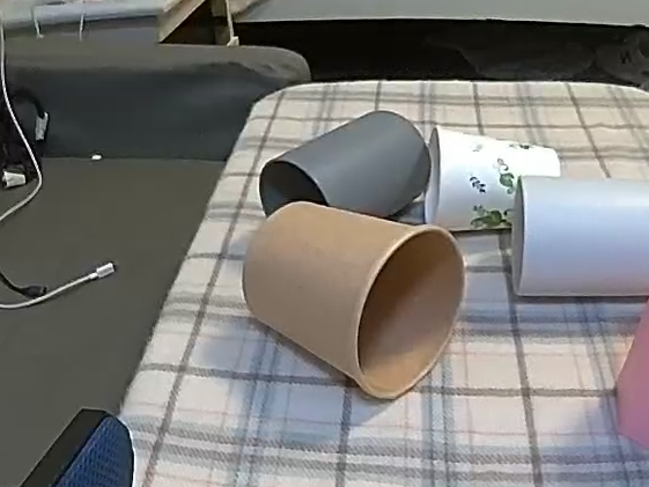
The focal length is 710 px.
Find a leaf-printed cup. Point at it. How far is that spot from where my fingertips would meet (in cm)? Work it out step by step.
Where the fingertips would meet: pixel (406, 407), depth ≈ 13.1 cm
Leaf-printed cup: pixel (486, 176), depth ≈ 44.4 cm
Forward = object depth − fingertip depth = 44.4 − 13.1 = 31.3 cm
Right of the fingertips ≈ 5.0 cm
Down from the fingertips ≈ -6.3 cm
Straight-line distance = √(forward² + right² + down²) = √(31.3² + 5.0² + (-6.3)²) = 32.3 cm
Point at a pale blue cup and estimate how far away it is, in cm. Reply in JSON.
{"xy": [602, 236], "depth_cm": 38.4}
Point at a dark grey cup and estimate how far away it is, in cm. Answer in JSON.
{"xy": [346, 163], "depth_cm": 44.1}
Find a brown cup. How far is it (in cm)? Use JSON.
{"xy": [351, 295], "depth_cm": 31.7}
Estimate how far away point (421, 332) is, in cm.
38.9
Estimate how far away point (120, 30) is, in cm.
114.1
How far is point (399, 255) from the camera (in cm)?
39.1
